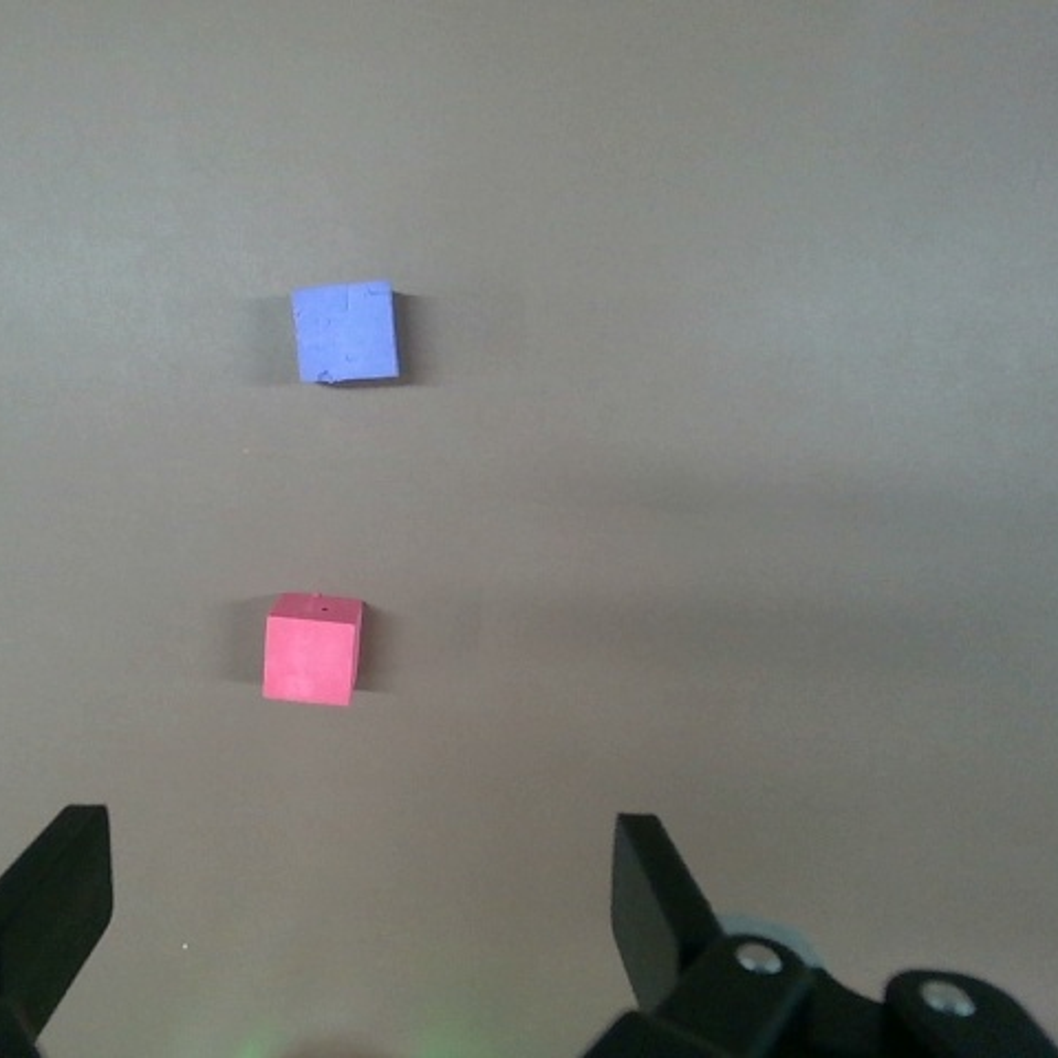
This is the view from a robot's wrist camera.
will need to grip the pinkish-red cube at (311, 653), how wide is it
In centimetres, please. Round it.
7 cm
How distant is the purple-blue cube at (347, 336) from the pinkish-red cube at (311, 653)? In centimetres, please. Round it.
21 cm
